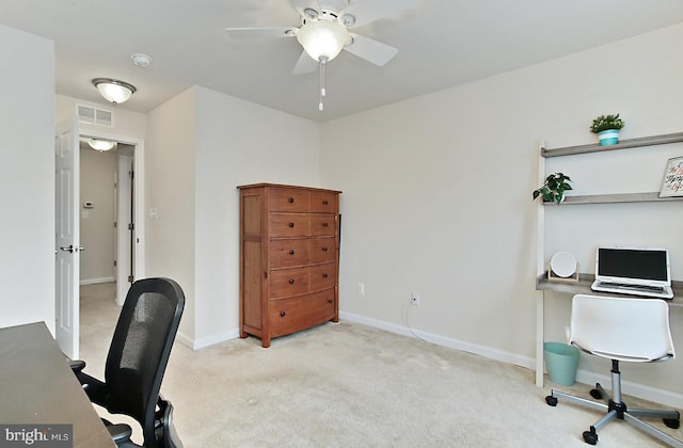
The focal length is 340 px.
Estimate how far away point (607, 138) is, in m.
2.348
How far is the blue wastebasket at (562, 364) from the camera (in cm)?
246.7
